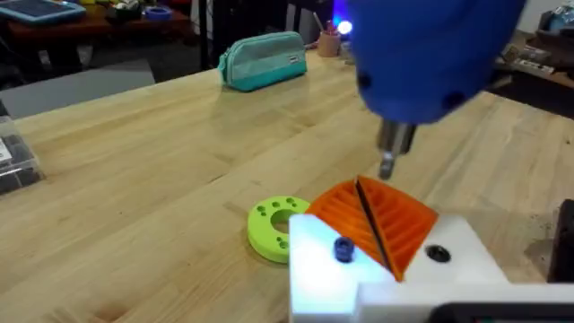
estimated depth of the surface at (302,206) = 37.8 centimeters
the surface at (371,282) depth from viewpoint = 8.5 centimeters
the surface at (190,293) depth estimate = 30.0 centimeters
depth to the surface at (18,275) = 29.7 centimeters
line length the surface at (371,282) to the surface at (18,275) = 34.6 centimeters
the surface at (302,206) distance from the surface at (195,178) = 14.6 centimeters
